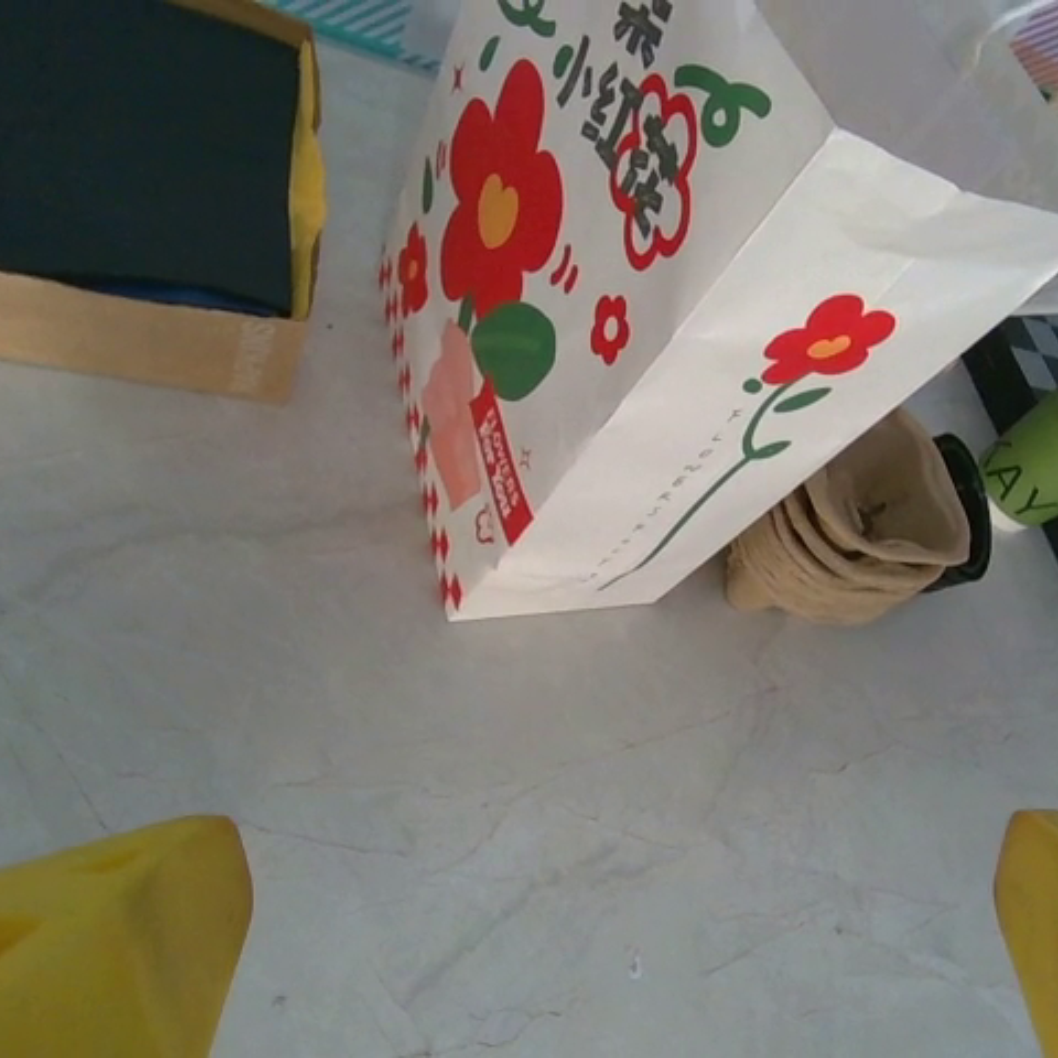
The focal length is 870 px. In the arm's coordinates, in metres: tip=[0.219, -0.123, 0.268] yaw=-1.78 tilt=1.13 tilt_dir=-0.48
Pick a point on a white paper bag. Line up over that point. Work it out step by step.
White paper bag: at (649, 287)
Spot straight below the gripper: (239, 1034)
Gap right in the picture ≈ 0.041 m
Gap up in the picture ≈ 0.172 m
Picture right, in the arm's axes = (cos(yaw), sin(yaw)) = (cos(-1.78), sin(-1.78)) = (-0.208, -0.978)
Picture up, in the arm's axes = (-sin(yaw), cos(yaw)) = (0.978, -0.208)
Move = gap right × picture right + gap up × picture up = 0.041 × (-0.208, -0.978) + 0.172 × (0.978, -0.208) = (0.160, -0.076) m
Goal = tip + move = (0.219, -0.123) + (0.160, -0.076) = (0.379, -0.199) m
Distance to move = √(0.160² + (-0.076)²) = 0.177 m
Lined up before the move (within 0.02 m)? 0.177 ≥ 0.02, so no
